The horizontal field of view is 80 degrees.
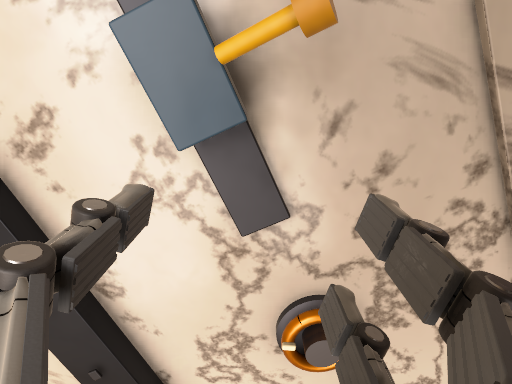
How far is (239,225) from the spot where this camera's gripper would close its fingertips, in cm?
13.7

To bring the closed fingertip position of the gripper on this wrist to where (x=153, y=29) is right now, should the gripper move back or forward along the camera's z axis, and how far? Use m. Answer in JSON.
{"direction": "forward", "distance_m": 0.045}

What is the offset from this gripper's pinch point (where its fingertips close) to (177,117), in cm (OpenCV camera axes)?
(-5.0, -7.5, 6.4)

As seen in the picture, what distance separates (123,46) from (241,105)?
0.082m

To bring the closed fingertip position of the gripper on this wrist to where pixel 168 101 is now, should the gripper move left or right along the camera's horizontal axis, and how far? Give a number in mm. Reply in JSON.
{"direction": "left", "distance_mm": 55}

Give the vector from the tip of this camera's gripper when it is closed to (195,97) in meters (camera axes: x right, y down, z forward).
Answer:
(-0.037, -0.088, 0.060)

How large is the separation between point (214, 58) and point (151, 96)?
0.049 metres

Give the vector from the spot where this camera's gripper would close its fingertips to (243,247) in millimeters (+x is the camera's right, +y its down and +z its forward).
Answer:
(-9, 30, 154)

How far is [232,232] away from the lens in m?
0.293

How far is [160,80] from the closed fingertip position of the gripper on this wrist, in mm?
127

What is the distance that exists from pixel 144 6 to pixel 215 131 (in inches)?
3.36

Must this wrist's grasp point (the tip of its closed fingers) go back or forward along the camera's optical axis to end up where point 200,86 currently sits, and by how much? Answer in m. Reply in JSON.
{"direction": "forward", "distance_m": 0.058}

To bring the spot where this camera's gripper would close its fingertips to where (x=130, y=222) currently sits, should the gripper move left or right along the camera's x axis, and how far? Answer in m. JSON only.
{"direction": "left", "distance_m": 0.048}

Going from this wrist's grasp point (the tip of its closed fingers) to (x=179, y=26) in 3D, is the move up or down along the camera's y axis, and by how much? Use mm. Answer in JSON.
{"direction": "up", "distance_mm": 127}

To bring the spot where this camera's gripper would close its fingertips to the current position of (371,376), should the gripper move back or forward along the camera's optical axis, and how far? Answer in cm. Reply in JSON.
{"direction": "back", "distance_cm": 3.2}

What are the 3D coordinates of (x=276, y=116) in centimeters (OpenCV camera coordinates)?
(1.7, -6.3, 25.5)

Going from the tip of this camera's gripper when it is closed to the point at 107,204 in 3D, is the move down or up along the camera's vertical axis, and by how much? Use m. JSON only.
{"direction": "up", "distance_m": 0.020}

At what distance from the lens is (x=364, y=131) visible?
26.1 cm

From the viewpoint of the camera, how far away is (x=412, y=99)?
252mm

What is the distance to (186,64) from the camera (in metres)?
0.198
